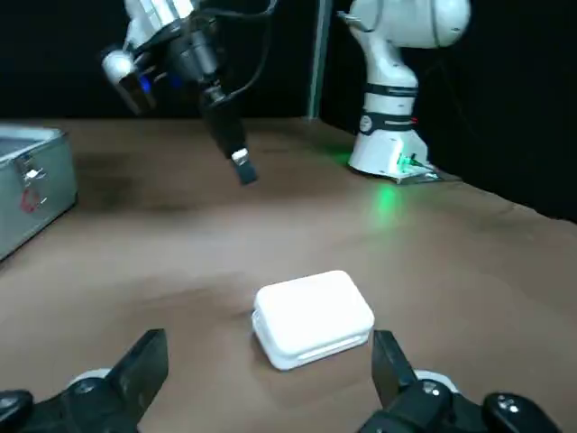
Q: How long is the box near 313,317 from one end to the other in cm?
A: 11
Q: Do you know how wide the box near 313,317 is in cm?
A: 8
Q: How far does the camera sit from the box near 313,317 in cm?
A: 33
